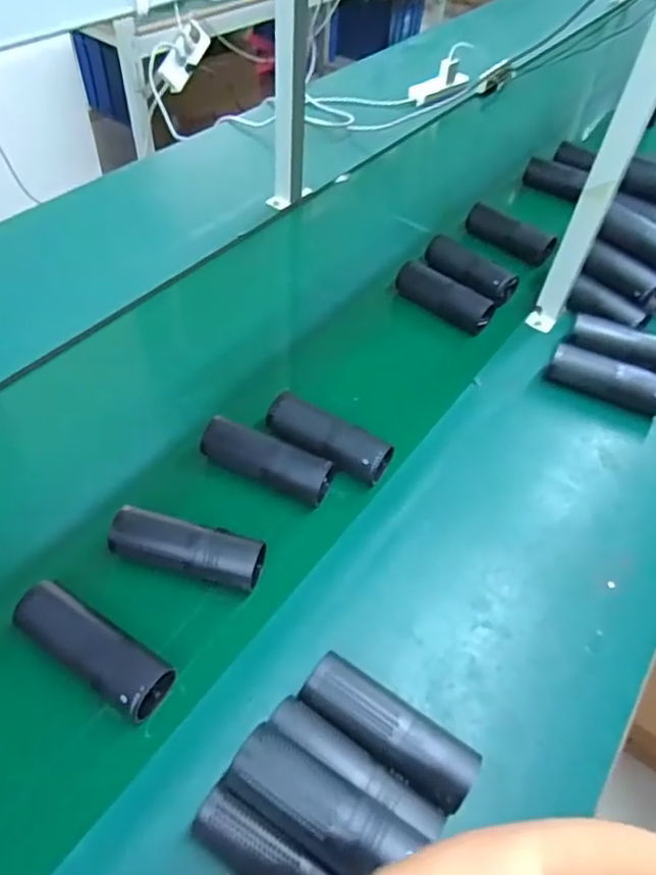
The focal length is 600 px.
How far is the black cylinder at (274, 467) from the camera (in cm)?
71.3
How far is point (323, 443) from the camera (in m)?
0.72
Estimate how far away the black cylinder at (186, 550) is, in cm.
63.5
